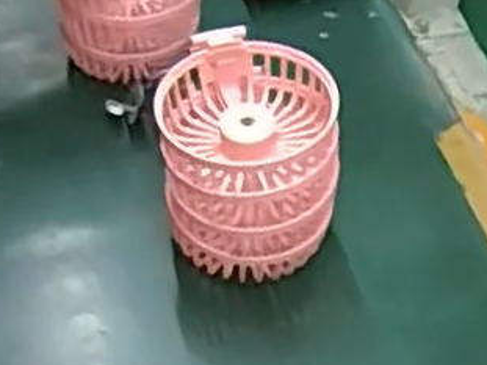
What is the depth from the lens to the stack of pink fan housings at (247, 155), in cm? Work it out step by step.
Opposite edges: (240, 28), (240, 281)
True size across the line of sight ≈ 13.7 cm
Size in the image = 281 − 28 = 253 px
Focal length ≈ 1000 px
Depth = focal length × true size ÷ size in the image = 1000 × 13.7 ÷ 253 = 54.2 cm
